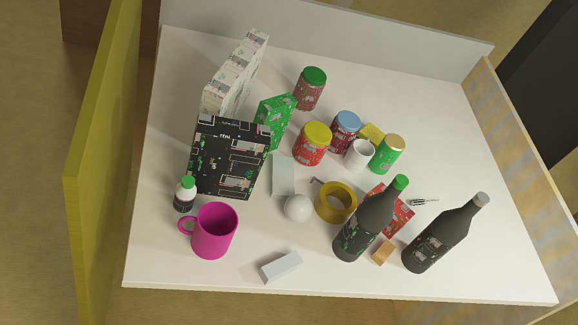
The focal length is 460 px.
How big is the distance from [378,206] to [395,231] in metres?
0.239

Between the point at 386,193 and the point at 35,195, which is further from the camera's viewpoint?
the point at 35,195

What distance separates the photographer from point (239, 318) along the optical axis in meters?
1.822

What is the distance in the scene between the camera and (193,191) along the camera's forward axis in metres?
1.025

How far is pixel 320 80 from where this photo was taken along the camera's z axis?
4.428ft

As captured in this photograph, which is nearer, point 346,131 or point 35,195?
point 346,131

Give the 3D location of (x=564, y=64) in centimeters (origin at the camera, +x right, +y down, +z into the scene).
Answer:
(124.6, -44.3, 207.8)

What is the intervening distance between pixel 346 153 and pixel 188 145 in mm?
469

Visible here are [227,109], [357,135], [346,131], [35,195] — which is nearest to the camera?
[227,109]

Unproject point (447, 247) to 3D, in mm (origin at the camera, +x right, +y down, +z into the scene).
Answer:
(370, 198, 1071)

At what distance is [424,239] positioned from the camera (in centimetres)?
110.5

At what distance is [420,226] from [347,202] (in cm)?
22.9

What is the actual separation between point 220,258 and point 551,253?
37.02 inches

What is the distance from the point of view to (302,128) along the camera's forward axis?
125.1 cm

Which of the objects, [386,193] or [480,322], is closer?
[386,193]

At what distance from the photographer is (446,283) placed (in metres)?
1.187

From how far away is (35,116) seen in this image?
212.4 cm

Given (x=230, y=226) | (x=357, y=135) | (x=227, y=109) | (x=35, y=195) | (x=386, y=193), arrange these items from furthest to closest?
1. (x=35, y=195)
2. (x=357, y=135)
3. (x=227, y=109)
4. (x=230, y=226)
5. (x=386, y=193)

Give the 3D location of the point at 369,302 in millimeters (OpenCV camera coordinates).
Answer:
(361, 622, 2044)

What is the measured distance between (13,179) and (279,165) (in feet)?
4.273

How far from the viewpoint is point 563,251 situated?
1269 millimetres

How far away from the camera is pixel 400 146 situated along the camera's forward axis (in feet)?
4.195

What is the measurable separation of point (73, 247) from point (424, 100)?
1.279 m
